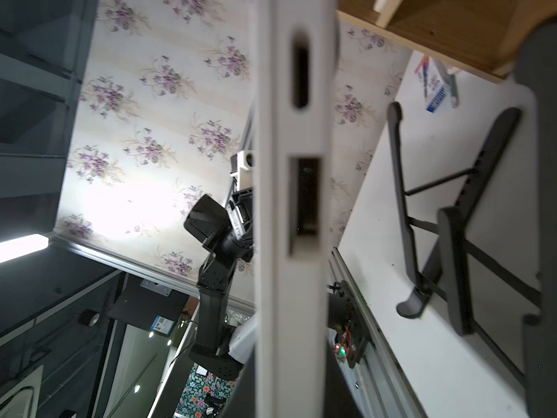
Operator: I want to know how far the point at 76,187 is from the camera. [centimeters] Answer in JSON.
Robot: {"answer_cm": 81.3}
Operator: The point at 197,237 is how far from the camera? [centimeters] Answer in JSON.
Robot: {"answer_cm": 44.4}
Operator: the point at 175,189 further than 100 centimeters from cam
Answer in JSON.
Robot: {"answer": false}
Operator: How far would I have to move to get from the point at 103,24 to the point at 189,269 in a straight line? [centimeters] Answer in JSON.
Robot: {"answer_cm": 76.9}
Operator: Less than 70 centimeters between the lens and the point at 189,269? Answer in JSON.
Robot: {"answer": false}
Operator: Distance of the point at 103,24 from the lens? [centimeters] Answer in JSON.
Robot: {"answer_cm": 73.3}
